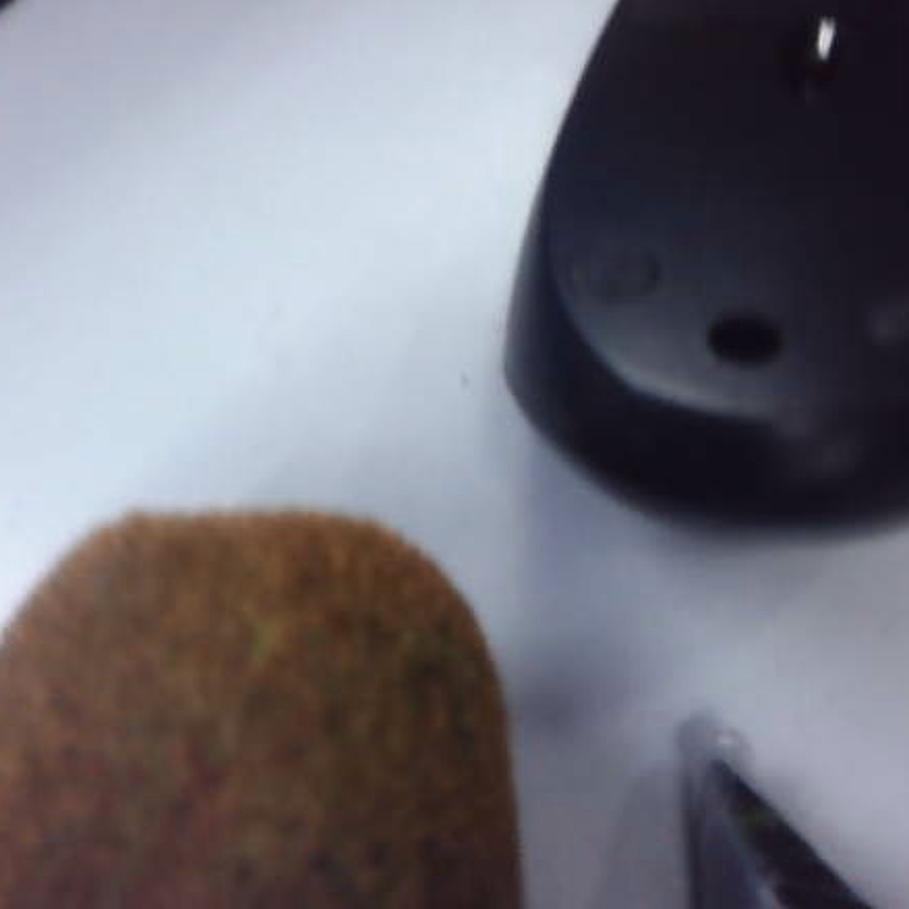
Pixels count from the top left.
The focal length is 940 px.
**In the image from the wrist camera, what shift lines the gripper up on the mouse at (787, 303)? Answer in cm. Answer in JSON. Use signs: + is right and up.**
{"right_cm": 4.2, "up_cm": 4.5}

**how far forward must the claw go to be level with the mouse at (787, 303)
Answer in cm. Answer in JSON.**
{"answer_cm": 1.8}

